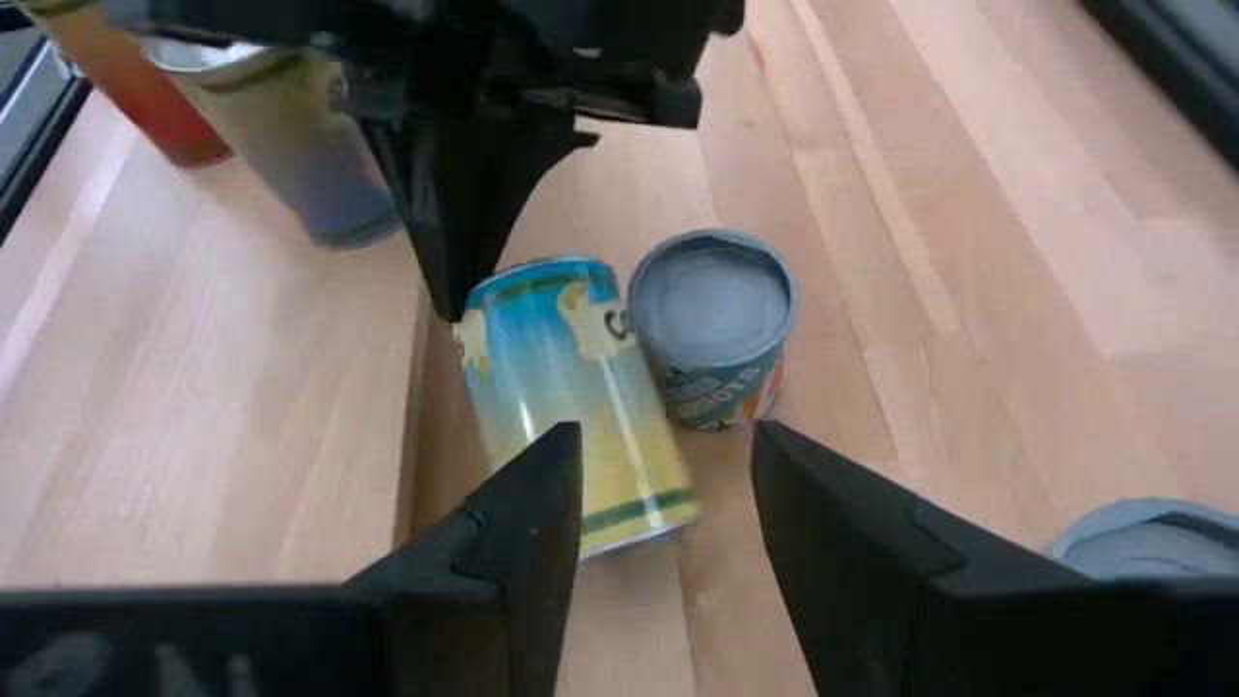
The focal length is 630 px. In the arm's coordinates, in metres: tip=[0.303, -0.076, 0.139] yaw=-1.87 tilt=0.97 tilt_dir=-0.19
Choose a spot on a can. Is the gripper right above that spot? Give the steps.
Can: at (552, 364)
Where the gripper would land: (713, 625)
Offset right in the image ≈ -0.044 m
Offset up in the image ≈ 0.066 m
Image right, in the arm's axes = (cos(yaw), sin(yaw)) = (cos(-1.87), sin(-1.87)) = (-0.295, -0.956)
Image up, in the arm's axes = (-sin(yaw), cos(yaw)) = (0.956, -0.295)
Move = offset right × image right + offset up × image up = -0.044 × (-0.295, -0.956) + 0.066 × (0.956, -0.295) = (0.076, 0.023) m
New position = tip + move = (0.303, -0.076) + (0.076, 0.023) = (0.379, -0.053) m
Length of the move = √(0.076² + 0.023²) = 0.079 m
Lined up (within 0.02 m)? 0.079 ≥ 0.02, so no
